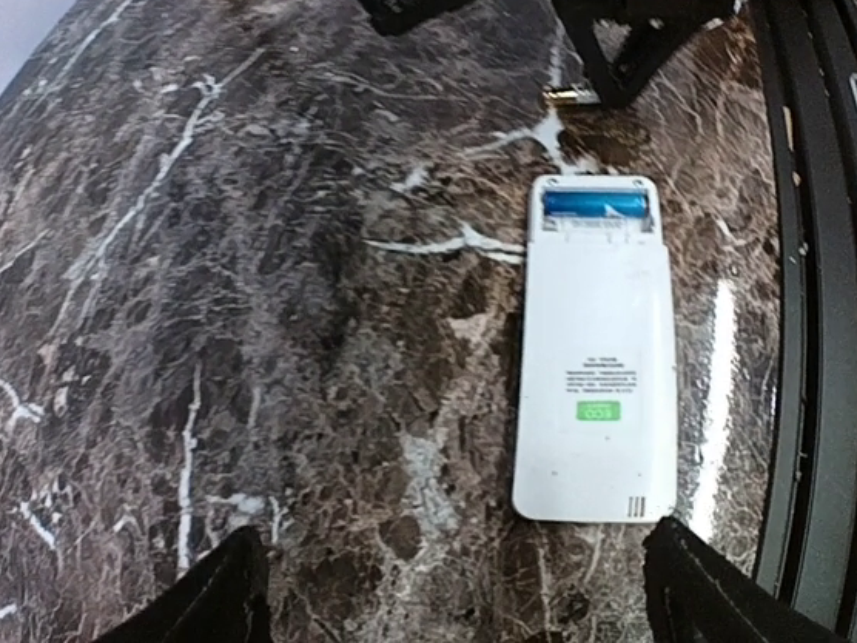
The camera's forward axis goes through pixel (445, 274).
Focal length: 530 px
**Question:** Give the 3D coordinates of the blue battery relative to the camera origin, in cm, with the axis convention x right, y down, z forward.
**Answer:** (5.6, -2.8, 20.8)

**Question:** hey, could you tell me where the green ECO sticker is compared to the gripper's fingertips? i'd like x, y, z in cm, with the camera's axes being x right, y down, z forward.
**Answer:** (4.4, -0.9, 7.5)

